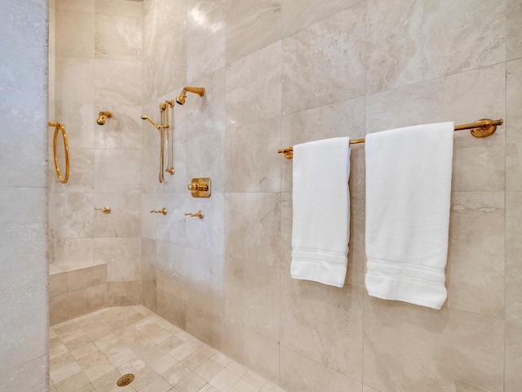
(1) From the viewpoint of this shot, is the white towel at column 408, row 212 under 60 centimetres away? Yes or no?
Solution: no
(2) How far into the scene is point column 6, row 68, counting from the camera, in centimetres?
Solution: 74.8
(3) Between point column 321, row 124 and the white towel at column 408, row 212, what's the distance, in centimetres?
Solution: 56.4
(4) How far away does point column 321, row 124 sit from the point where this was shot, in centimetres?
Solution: 137.9
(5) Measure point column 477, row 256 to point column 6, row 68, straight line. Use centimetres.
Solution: 157.6
